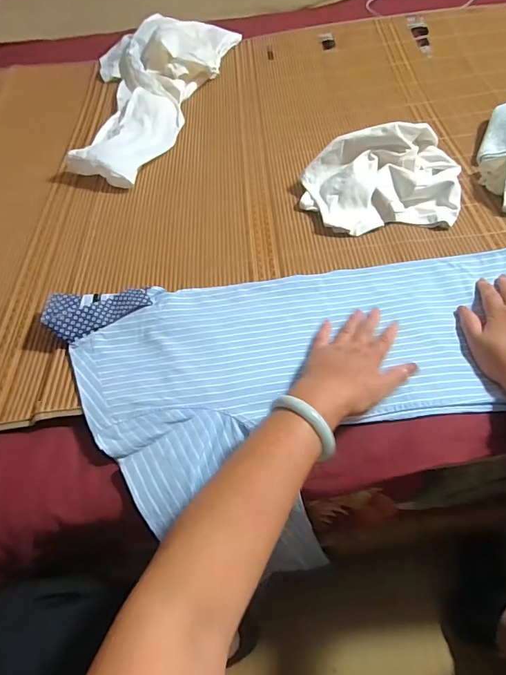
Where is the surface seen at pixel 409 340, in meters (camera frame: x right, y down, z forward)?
(0.194, 0.003, 0.523)

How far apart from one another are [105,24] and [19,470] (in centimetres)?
160.7

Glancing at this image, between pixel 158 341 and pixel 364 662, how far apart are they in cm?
61.3

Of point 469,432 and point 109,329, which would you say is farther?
point 109,329

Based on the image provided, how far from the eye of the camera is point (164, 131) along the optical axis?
33.74 inches

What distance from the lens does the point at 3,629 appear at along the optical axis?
406mm

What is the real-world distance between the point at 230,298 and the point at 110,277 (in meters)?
0.204

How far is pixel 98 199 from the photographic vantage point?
2.517 feet

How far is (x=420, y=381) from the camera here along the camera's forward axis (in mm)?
492

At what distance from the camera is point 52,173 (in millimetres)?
837

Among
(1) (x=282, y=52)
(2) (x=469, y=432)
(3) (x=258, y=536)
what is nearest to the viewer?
(3) (x=258, y=536)

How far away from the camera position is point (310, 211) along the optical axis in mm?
690

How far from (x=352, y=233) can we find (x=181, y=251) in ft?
0.881

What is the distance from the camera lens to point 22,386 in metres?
0.554

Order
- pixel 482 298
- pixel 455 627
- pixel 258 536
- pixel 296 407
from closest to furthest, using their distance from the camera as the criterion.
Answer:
pixel 258 536 < pixel 296 407 < pixel 482 298 < pixel 455 627

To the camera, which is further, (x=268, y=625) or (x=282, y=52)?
(x=282, y=52)

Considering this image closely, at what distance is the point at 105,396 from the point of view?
0.525 m

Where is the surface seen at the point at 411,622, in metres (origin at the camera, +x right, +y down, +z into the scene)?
(0.260, 0.460, 0.713)

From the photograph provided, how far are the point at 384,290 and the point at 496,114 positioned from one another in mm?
482

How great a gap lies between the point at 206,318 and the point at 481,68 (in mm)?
873

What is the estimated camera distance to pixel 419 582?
0.719m

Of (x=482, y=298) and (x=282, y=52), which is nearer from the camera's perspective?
(x=482, y=298)

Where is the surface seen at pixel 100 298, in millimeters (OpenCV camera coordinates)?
(-206, -54, 593)
